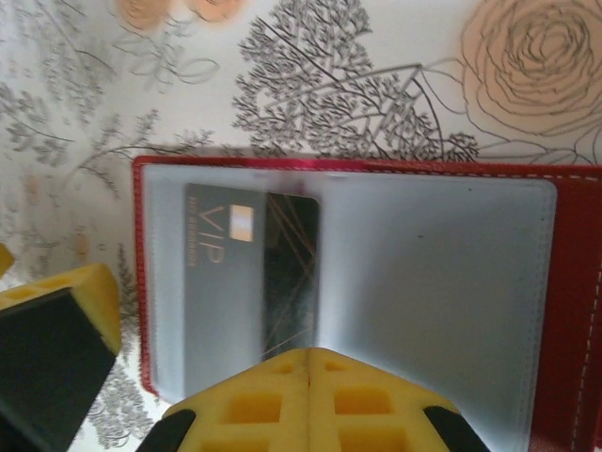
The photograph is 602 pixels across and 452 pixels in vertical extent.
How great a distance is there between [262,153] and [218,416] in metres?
0.084

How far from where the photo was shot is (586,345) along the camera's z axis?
0.082 meters

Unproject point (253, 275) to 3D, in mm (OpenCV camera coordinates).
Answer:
(-17, 17, 128)

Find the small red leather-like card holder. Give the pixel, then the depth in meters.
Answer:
(569, 312), 0.083 meters

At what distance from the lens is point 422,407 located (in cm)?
6.3

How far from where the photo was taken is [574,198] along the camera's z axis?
0.262 ft

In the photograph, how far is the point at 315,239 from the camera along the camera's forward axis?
0.374ft

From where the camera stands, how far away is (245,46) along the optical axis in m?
0.122

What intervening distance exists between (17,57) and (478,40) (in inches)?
9.49

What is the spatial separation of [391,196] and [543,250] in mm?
38

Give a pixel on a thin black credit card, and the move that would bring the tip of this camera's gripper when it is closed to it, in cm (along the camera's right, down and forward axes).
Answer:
[236,273], offset (-2.5, -1.8, 3.9)

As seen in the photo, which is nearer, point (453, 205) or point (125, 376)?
point (453, 205)

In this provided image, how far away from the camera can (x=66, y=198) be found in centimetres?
19.4

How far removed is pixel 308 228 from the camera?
0.378 ft

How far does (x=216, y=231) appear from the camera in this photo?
135mm

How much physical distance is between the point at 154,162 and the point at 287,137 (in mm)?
67

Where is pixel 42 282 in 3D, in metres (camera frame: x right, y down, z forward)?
(-0.098, 0.021, 0.136)

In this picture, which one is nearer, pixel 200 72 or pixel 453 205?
pixel 453 205

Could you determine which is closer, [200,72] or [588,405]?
[588,405]
